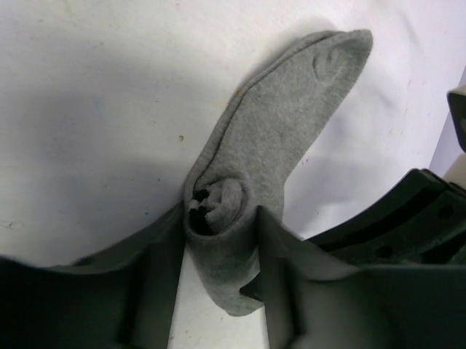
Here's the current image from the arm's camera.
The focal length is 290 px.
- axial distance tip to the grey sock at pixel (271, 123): 5.4 centimetres.
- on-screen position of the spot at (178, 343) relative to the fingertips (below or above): Below.
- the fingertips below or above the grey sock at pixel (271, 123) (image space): Below.
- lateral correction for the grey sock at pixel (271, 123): Right.
